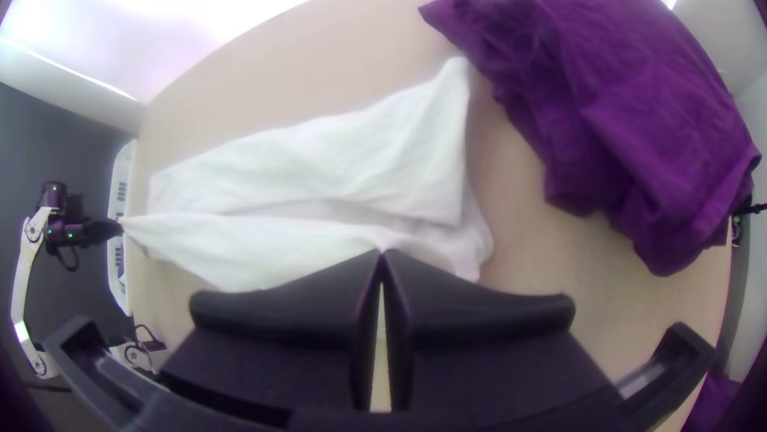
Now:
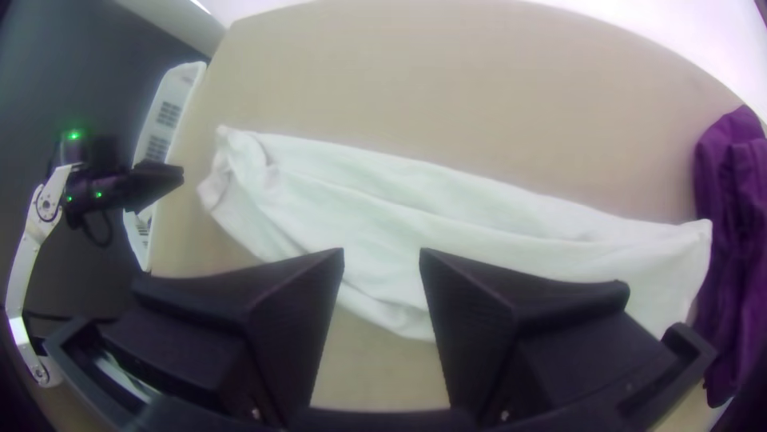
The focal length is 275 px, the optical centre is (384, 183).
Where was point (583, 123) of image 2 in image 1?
[324, 65]
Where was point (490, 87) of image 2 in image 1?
[265, 78]
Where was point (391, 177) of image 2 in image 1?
[215, 160]
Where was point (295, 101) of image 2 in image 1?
[180, 141]
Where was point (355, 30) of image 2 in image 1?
[205, 80]
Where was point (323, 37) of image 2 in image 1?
[191, 92]
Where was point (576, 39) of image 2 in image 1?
[325, 10]
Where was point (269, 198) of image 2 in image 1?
[173, 208]
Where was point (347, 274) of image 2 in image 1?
[210, 236]
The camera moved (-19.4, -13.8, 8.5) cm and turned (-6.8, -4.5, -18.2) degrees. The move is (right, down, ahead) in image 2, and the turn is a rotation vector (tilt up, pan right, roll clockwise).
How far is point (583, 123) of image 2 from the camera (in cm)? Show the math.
Match in image 1: (324, 65)
Lens distortion: too large to triangulate
Depth by eye ≈ 21.7 cm
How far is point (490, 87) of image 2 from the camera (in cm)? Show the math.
Match in image 1: (265, 78)
Lens distortion: too large to triangulate
Depth by eye ≈ 26.0 cm
